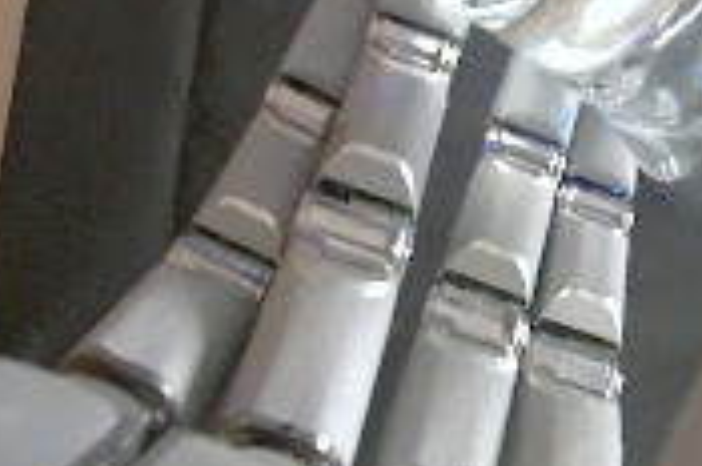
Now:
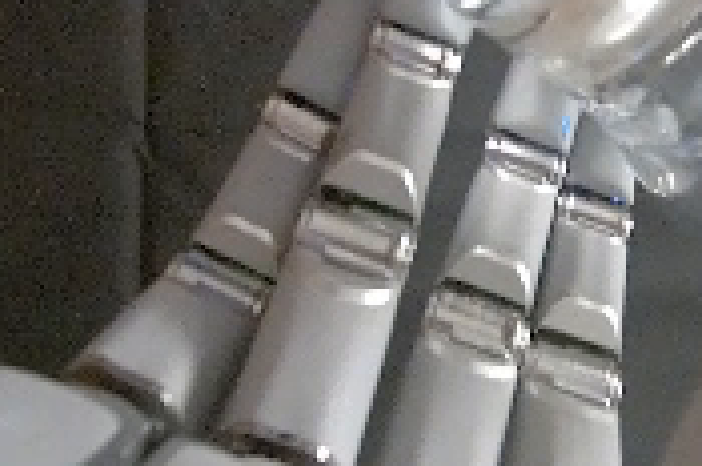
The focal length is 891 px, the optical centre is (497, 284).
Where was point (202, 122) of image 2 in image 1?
out of view
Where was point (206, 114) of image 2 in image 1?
out of view
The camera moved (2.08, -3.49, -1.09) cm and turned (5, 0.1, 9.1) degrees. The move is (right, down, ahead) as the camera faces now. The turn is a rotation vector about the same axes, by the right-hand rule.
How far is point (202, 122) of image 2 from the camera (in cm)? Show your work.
Match in image 1: out of view, so can't triangulate
Estimated depth ≈ 45.6 cm
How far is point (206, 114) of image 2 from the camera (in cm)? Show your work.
Match in image 1: out of view, so can't triangulate
Estimated depth ≈ 45.7 cm
